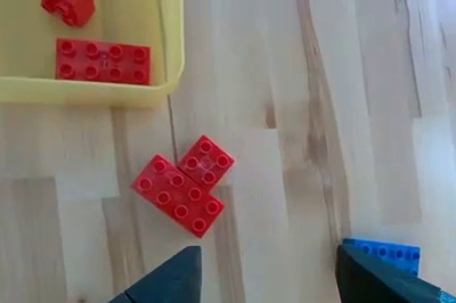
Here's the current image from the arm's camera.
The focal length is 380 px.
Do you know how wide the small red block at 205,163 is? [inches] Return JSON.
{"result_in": 1.2}
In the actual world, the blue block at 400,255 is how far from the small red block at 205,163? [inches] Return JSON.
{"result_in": 7.1}
